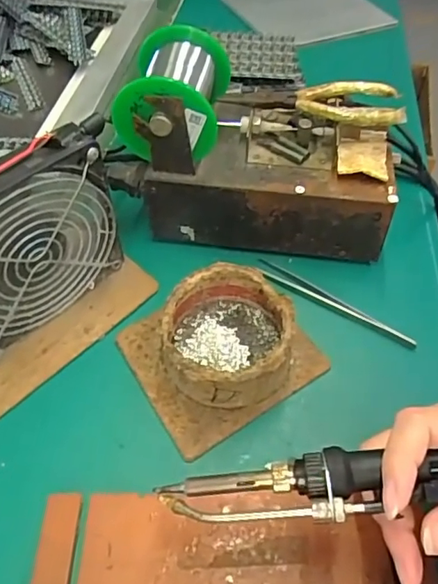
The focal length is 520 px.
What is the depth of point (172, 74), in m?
0.34
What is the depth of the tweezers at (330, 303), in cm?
37.4
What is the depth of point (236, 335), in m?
0.31
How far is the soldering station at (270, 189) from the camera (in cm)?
39.3
